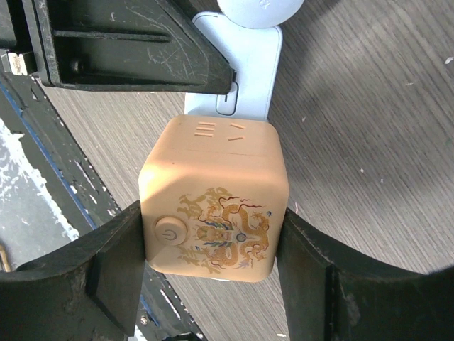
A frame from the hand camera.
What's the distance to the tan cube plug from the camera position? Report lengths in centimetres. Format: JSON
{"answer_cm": 10.8}
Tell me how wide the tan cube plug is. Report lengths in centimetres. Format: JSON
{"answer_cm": 5.4}
